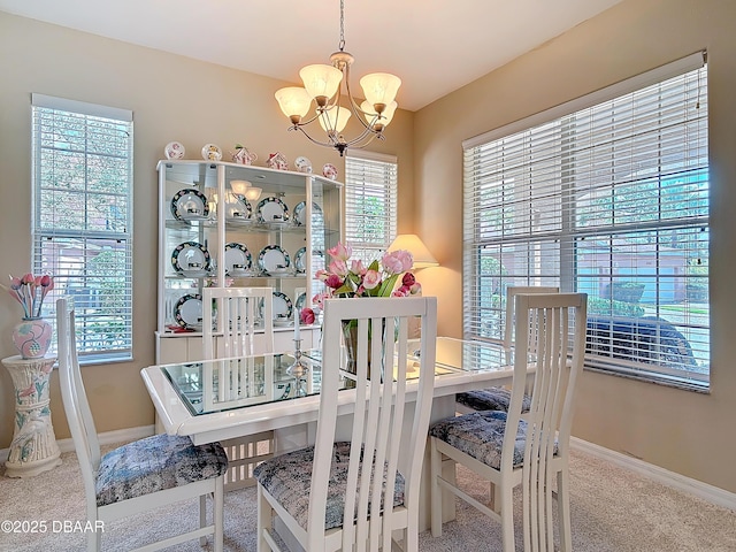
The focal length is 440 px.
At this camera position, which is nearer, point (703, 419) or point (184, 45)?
point (703, 419)

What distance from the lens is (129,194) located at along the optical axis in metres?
3.15

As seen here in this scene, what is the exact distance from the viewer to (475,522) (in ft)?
6.84

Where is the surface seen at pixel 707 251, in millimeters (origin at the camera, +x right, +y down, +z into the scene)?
(1814, -132, 2326)

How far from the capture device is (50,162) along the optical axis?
2.91 meters

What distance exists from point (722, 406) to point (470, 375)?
1.46 m

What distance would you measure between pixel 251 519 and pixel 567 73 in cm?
337

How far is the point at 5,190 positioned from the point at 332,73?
2283 mm

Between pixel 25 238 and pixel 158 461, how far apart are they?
2123 mm

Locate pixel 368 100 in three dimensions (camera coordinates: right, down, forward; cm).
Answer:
(0, -90, 224)

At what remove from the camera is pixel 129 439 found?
3096mm

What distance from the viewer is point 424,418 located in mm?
1385

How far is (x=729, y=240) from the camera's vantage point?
2.24 meters

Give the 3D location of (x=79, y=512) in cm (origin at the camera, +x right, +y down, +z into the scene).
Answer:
(-142, 116, 215)

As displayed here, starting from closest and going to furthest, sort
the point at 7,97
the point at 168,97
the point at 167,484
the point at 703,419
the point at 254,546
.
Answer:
1. the point at 167,484
2. the point at 254,546
3. the point at 703,419
4. the point at 7,97
5. the point at 168,97

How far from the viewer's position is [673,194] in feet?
8.16

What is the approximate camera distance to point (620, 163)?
9.01 ft

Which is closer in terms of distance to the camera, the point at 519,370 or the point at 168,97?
the point at 519,370

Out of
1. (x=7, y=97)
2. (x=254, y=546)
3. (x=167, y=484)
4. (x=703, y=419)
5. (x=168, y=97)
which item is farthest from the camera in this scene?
(x=168, y=97)

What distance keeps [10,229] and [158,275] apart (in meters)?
0.90

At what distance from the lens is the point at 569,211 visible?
3.05 m

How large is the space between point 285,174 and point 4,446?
8.57 feet

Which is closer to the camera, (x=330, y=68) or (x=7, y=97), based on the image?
(x=330, y=68)
